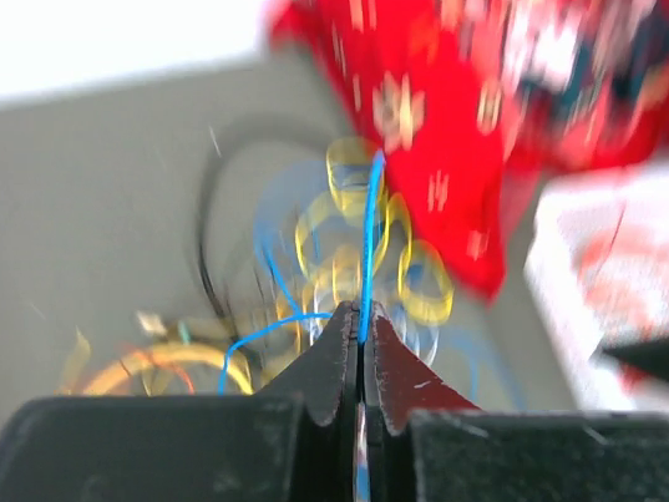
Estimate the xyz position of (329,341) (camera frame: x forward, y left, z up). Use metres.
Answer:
(0.109, 0.001, -0.020)

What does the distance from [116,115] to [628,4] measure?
58.3 cm

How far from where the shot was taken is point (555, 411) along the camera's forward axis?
33 millimetres

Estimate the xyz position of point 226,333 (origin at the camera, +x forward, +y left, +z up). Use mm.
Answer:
(471, 103, -79)

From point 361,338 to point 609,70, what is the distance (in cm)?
61.4

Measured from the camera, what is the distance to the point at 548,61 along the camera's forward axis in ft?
1.72

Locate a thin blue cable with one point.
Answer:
(369, 221)

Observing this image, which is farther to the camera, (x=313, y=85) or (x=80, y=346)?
(x=313, y=85)

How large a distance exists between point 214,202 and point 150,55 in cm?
21.1

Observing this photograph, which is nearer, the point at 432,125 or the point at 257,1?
the point at 432,125

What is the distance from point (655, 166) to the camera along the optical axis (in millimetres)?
657

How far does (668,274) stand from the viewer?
61.4 cm

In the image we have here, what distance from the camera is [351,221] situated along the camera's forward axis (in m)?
0.56

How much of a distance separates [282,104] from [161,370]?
0.35 metres

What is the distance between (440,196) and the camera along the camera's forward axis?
52.6 cm

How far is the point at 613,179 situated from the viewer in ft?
2.12

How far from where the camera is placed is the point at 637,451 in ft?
0.10

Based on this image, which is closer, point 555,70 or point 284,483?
point 284,483
